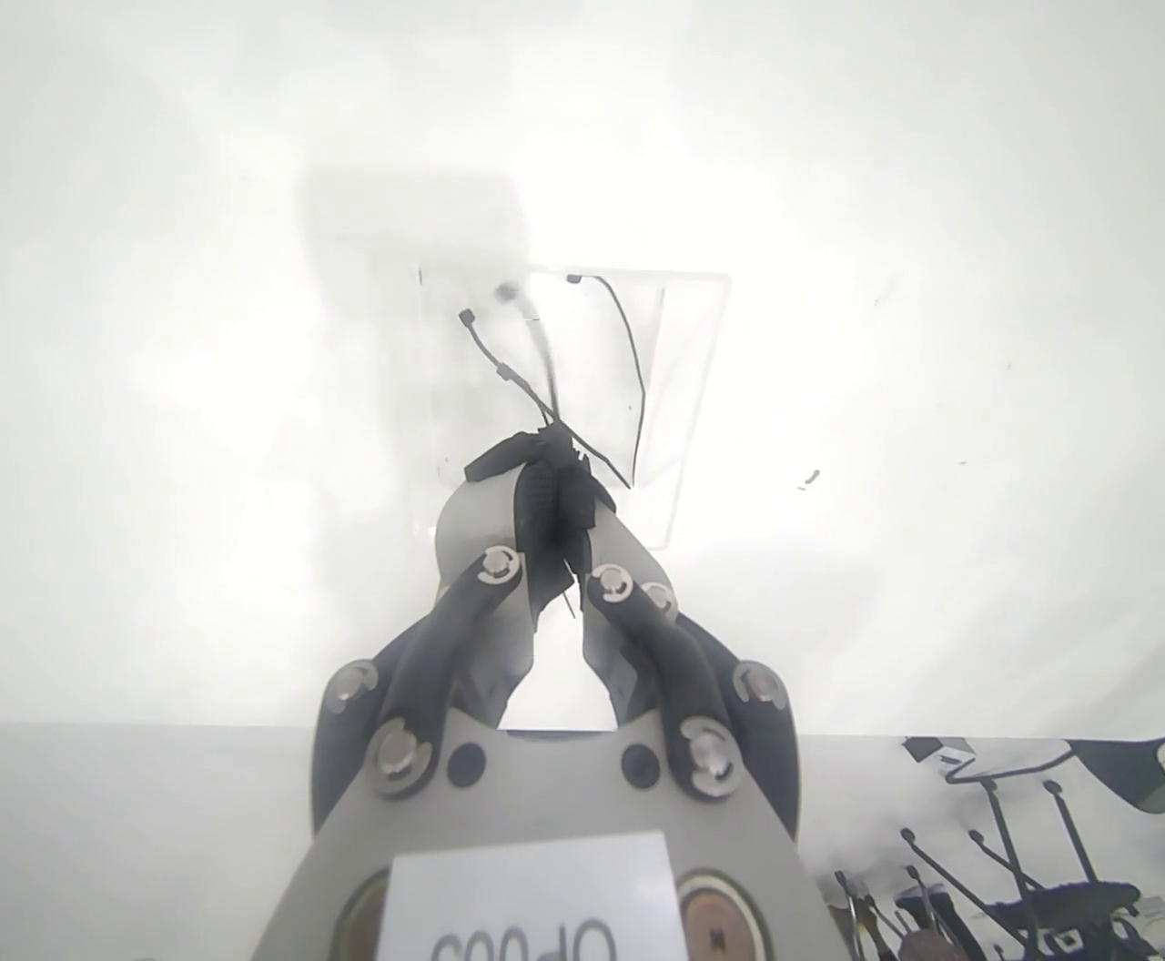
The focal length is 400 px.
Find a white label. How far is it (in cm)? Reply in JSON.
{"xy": [580, 899], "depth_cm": 4.5}
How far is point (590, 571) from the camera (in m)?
0.097
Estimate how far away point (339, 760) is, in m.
0.064
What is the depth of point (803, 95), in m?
0.125
